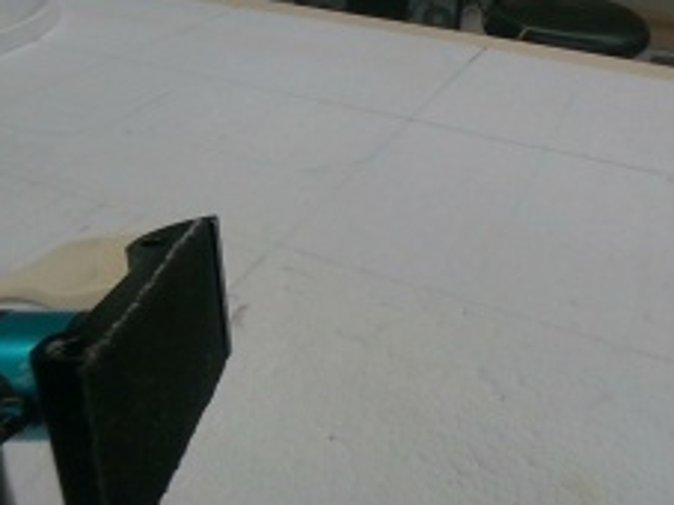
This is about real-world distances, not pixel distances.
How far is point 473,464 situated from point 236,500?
60mm

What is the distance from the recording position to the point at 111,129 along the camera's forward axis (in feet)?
1.081

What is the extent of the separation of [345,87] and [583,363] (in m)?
0.228

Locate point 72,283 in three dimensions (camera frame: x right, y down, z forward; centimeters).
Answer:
(-9.0, 1.0, 23.1)

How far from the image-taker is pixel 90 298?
0.223 metres

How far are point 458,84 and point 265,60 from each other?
12.2 cm

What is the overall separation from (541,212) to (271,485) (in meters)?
0.157

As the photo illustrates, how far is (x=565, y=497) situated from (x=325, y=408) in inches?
2.66

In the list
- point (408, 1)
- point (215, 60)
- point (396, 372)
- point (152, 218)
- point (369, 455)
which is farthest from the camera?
point (408, 1)

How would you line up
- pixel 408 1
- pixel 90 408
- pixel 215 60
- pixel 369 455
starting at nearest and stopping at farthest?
1. pixel 90 408
2. pixel 369 455
3. pixel 215 60
4. pixel 408 1

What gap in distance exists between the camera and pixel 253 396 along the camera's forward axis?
0.618 feet

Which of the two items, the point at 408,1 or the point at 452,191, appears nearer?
the point at 452,191

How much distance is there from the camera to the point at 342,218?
0.852 feet

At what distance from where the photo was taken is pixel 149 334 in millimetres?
80

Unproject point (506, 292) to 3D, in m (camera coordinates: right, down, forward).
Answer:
(0.059, 0.014, 0.221)

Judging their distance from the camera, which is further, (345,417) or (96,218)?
(96,218)

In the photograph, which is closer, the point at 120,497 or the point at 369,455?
the point at 120,497

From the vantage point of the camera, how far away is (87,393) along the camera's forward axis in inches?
2.63

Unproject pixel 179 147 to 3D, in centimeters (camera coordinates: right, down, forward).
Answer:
(-7.3, -5.0, 31.3)

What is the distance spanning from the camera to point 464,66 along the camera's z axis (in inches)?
15.40

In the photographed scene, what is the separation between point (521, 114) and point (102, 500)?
1.011ft

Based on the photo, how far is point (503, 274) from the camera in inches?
8.97

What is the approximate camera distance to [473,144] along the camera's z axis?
1.014 feet
